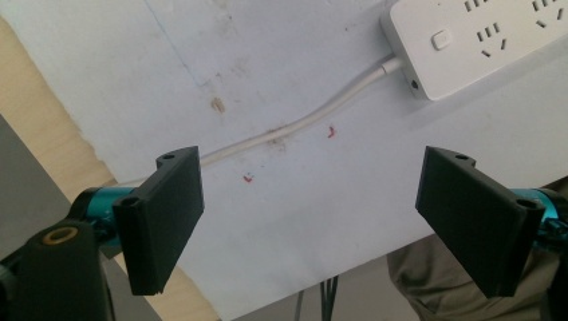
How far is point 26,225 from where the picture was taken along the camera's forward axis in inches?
43.19

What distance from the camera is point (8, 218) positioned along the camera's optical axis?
1.093m

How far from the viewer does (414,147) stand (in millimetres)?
279

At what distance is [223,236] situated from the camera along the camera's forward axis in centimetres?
31.8

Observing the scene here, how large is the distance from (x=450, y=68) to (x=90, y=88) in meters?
0.332

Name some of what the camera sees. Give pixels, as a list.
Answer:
- cord (295,126)

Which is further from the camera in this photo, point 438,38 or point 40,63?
point 40,63

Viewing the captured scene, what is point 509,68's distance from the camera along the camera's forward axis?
25.5 centimetres

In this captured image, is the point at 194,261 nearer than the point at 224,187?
No

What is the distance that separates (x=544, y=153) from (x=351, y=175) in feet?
0.590

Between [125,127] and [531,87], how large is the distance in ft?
1.267

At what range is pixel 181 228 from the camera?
9.0 cm

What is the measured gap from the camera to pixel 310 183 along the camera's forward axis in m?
0.295

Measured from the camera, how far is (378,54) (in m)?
0.260

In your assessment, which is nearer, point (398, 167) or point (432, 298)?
point (398, 167)

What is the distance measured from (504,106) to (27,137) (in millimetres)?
477

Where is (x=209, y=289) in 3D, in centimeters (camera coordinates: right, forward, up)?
(-8.6, 33.6, -15.0)

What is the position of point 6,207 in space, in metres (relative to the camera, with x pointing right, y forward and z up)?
(-1.040, 1.081, -0.178)
